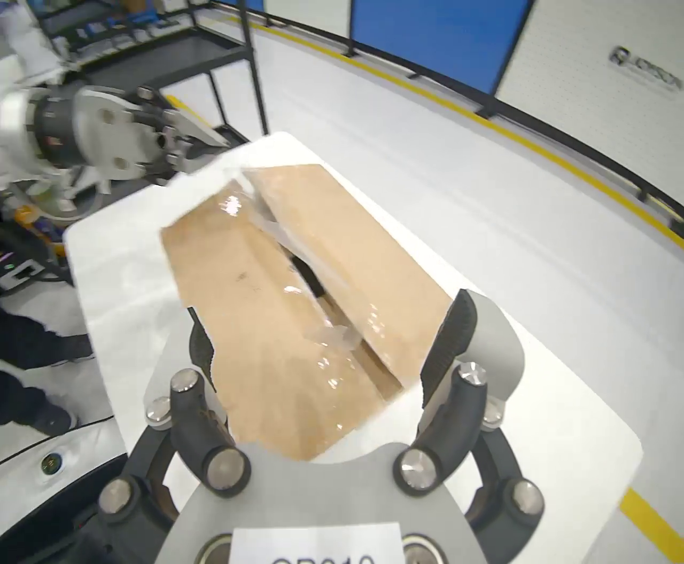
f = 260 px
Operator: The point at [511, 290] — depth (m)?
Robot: 1.147 m
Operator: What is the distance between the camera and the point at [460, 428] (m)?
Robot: 0.065 m
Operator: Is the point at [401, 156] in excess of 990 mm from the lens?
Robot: yep
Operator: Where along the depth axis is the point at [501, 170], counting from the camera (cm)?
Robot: 158.5 cm
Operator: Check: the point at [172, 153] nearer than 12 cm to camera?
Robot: nope
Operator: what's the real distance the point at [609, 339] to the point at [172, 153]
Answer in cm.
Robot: 158.5 cm
